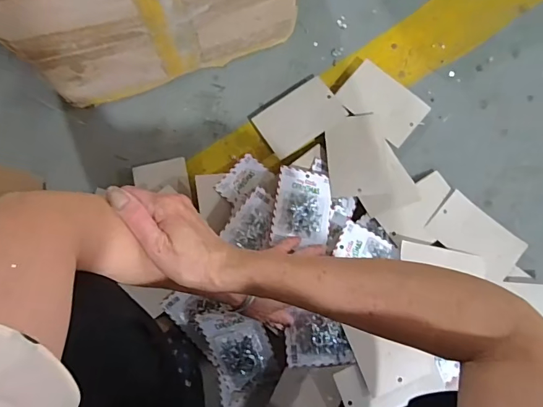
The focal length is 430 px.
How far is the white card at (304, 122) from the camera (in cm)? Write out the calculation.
Opposite edges: (264, 140), (332, 92)
Physical size ≈ 12.8 cm
Size in pixels = √((332 - 264)² + (140 - 92)²) = 83 px
Depth = focal length × physical size / size in pixels = 430 × 12.8 / 83 = 66.3 cm
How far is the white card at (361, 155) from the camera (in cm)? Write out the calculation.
Opposite edges: (350, 116), (359, 197)
Physical size ≈ 12.0 cm
Size in pixels = √((359 - 350)² + (197 - 116)²) = 81 px
Depth = focal length × physical size / size in pixels = 430 × 12.0 / 81 = 63.7 cm
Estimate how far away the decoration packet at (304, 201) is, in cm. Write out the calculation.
Opposite edges: (300, 168), (300, 246)
Physical size ≈ 10.9 cm
Size in pixels = 246 - 168 = 78 px
Depth = focal length × physical size / size in pixels = 430 × 10.9 / 78 = 60.1 cm
